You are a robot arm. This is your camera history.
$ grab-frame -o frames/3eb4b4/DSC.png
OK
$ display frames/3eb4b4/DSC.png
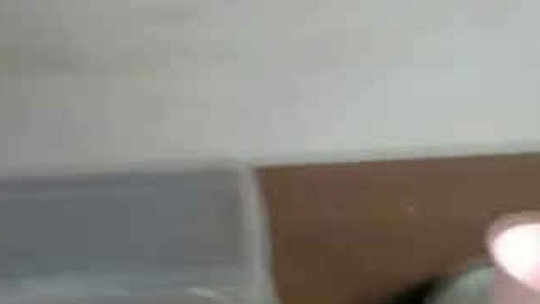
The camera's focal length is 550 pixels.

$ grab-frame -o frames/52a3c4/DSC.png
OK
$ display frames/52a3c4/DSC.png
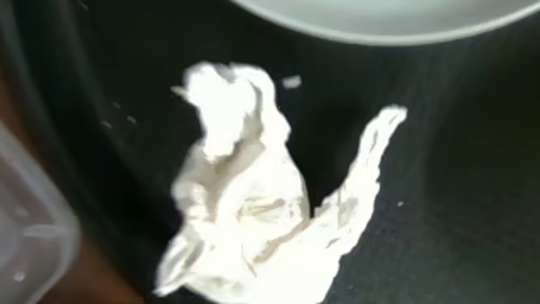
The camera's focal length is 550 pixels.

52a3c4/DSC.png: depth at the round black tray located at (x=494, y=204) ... 18.2 cm.
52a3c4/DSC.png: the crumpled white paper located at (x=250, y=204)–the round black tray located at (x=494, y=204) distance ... 8.7 cm.
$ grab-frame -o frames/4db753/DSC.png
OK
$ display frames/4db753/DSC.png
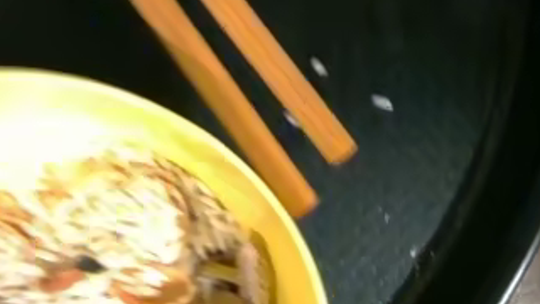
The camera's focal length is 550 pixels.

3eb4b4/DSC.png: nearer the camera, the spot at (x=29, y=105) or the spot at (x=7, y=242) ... The spot at (x=7, y=242).
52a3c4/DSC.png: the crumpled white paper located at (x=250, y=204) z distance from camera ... 15.9 cm.
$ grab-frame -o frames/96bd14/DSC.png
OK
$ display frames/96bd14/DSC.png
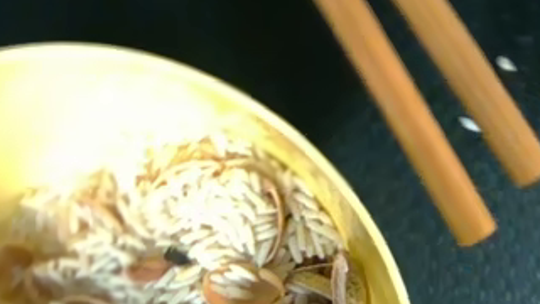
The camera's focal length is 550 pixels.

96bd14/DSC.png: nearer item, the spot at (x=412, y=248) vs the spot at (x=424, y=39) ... The spot at (x=424, y=39).
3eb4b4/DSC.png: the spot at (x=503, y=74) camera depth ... 62.1 cm.
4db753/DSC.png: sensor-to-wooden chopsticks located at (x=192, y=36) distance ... 12.6 cm.
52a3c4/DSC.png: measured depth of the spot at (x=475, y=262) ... 18.7 cm.
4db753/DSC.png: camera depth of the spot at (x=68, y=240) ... 13.8 cm.
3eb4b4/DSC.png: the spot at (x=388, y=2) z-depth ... 58.4 cm.
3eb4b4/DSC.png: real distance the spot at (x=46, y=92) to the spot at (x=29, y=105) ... 2.3 cm.
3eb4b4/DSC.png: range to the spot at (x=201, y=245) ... 43.1 cm.
